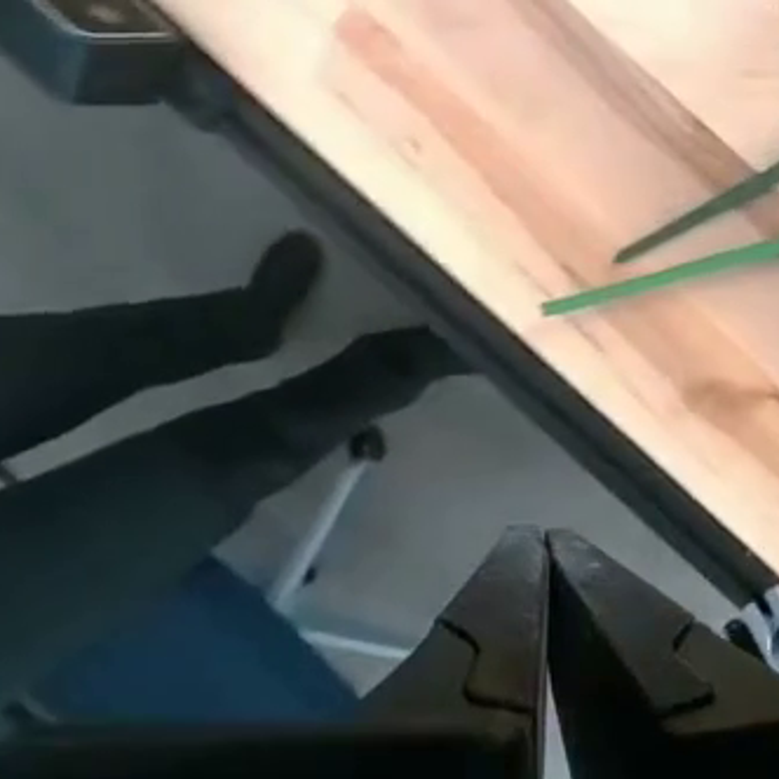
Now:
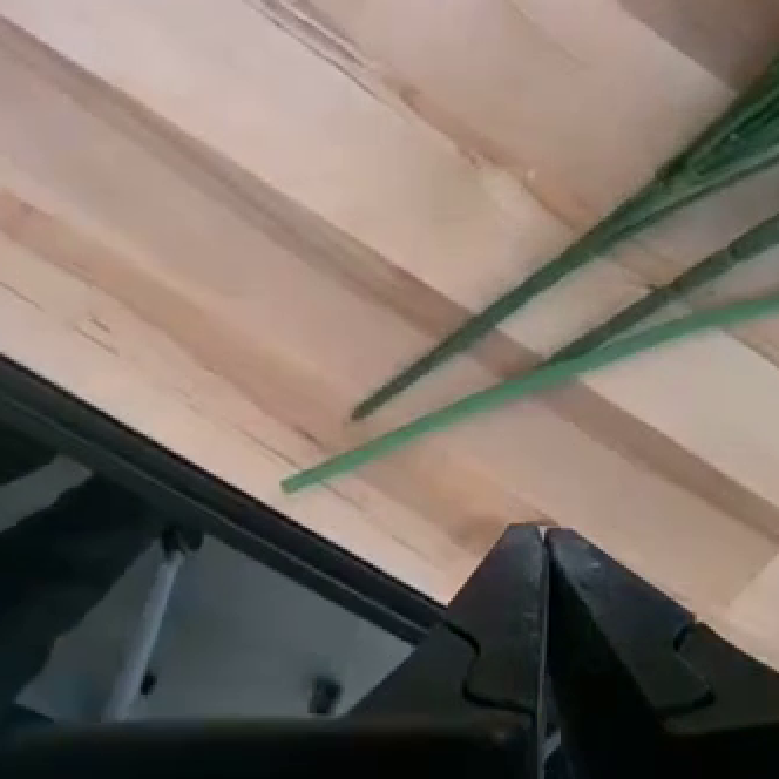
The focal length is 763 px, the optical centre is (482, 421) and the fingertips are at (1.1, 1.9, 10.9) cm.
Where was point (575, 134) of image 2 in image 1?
out of view
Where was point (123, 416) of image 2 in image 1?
[406, 229]
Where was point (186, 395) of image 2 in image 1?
[469, 217]
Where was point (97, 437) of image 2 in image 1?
[377, 246]
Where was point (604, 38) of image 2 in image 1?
out of view
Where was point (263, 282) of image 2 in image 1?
[564, 117]
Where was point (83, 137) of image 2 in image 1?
out of view
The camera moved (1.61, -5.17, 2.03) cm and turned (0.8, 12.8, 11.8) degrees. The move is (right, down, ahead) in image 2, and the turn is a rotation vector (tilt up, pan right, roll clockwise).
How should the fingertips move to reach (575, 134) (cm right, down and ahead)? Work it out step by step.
Same point in image 1: out of view, so can't triangulate
Depth by eye ≈ 19.9 cm
Right of the camera = (x − centre x) × depth ÷ focal length = (575 − 482) × 19.9 ÷ 763 = 2.4 cm
Down from the camera = (y − centre y) × depth ÷ focal length = (134 − 421) × 19.9 ÷ 763 = -7.5 cm
Offset = (right, down, depth) − fingertips = (2.4, -7.5, 19.9) − (1.1, 1.9, 10.9) = (1.3, -9.4, 9.0) cm
Would closing now pinch that exact spot? no
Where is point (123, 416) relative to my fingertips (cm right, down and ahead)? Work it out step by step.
Same point in image 1: (406, 229)
Lens distortion: small
With the camera's turn undone = (406, 229) rotated by (-0.8, -12.8, -11.8) degrees = (189, 269)
Parallax in y = 269 − 416 = -147 px
Pixels from centre = 269 − 421 = -152 px
Depth = (focal length × move down − pixels from centre × move ahead) ÷ parallax = (763 × (-5.17) − (-152) × 2.03) ÷ (-147) = (-3944.71 − (-308.56)) ÷ (-147) = -3636.15 ÷ (-147) = 24.7 cm
Right of the camera = (x − centre x) × depth ÷ focal length = (123 − 482) × 24.7 ÷ 763 = -11.6 cm
Down from the camera = (y − centre y) × depth ÷ focal length = (416 − 421) × 24.7 ÷ 763 = -0.2 cm
Offset = (right, down, depth) − fingertips = (-11.6, -0.2, 24.7) − (1.1, 1.9, 10.9) = (-12.7, -2.1, 13.8) cm
Would closing now pinch that exact spot? no
